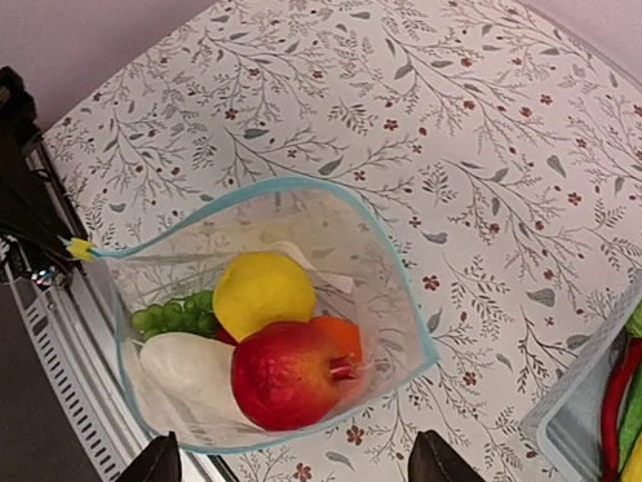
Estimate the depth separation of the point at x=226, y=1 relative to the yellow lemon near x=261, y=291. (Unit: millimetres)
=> 341
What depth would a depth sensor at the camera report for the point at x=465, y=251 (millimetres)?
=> 446
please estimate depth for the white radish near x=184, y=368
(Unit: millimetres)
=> 291
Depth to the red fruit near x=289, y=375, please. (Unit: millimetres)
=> 245
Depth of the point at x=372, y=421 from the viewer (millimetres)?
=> 398
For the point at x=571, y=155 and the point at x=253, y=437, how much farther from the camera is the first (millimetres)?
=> 193
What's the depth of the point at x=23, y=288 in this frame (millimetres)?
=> 501
